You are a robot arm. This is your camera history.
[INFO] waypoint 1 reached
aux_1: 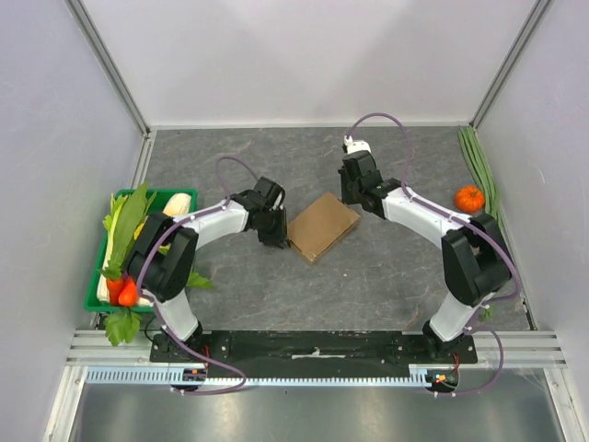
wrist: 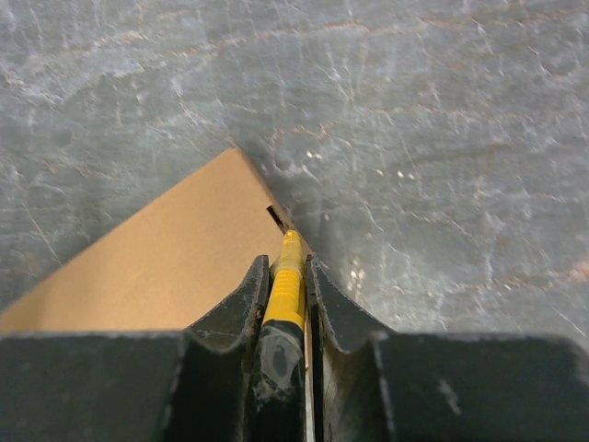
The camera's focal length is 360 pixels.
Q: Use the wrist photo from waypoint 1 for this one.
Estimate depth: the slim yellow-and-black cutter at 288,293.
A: 10.4 cm from the camera.
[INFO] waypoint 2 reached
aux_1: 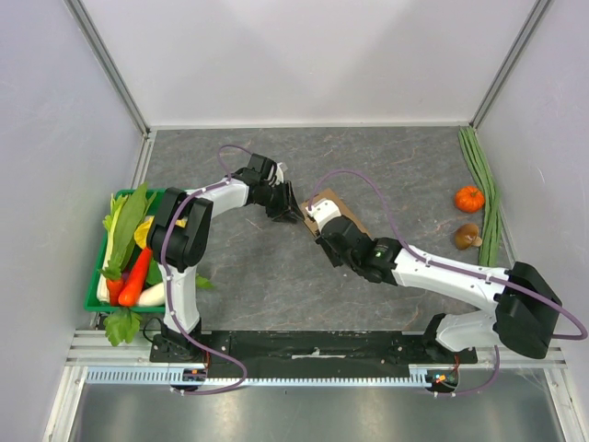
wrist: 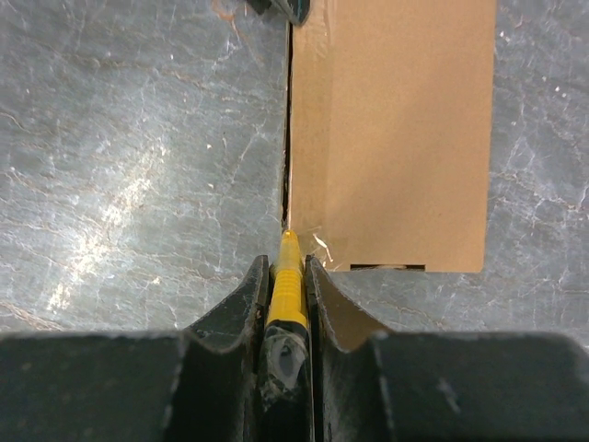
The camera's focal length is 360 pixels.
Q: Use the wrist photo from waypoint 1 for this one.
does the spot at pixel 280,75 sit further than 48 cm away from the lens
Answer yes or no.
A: No.
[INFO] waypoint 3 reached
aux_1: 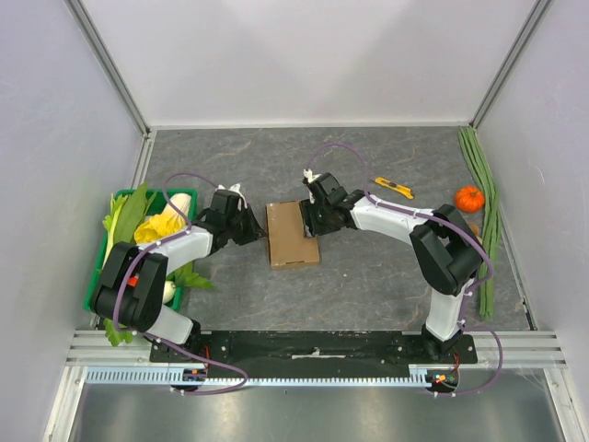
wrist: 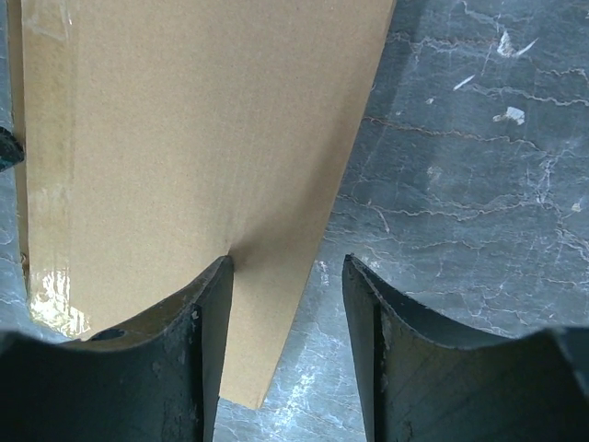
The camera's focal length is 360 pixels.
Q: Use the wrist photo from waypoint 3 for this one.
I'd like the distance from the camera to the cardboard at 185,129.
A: Somewhere near 13.6 cm.
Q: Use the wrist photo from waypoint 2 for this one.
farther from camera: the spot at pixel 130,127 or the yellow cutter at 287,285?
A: The spot at pixel 130,127.
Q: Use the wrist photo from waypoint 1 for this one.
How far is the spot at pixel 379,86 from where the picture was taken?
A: About 23.2 cm from the camera.
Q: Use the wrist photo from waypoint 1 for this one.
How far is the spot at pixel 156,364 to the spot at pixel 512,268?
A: roughly 25.6 cm
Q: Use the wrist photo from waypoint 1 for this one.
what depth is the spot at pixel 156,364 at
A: About 3.2 cm.
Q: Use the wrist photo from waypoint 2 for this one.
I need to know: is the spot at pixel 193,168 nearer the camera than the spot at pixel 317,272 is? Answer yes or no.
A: No.
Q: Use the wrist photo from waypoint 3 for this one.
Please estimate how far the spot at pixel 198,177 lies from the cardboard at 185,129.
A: 1.9 cm or so.
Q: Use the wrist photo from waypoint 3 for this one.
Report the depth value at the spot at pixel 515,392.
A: Estimated at 4.1 cm.
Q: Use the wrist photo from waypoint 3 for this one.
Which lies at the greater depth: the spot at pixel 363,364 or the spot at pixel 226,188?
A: The spot at pixel 226,188 is further.
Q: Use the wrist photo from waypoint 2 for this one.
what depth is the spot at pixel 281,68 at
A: I'd say 24.4 cm.
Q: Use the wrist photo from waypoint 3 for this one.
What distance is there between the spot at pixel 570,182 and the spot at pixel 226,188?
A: About 13.6 cm apart.
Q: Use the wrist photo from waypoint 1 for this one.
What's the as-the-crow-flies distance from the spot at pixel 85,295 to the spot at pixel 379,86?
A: 22.9 cm
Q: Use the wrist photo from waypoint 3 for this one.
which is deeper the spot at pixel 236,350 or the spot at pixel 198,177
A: My answer is the spot at pixel 236,350.
